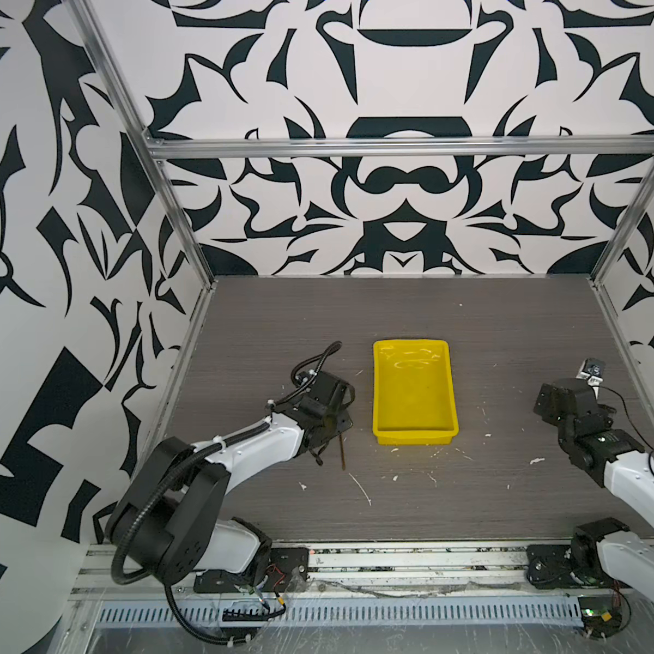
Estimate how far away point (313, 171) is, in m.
1.022
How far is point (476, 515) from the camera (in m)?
0.818
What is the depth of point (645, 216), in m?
1.071
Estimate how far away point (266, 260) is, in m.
1.237
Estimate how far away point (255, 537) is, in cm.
64.2
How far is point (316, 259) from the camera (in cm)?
123.6
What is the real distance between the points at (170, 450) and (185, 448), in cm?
1.5
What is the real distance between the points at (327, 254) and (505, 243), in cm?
52.1
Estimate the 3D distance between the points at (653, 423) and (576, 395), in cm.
48.1
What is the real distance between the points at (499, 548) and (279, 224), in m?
0.937
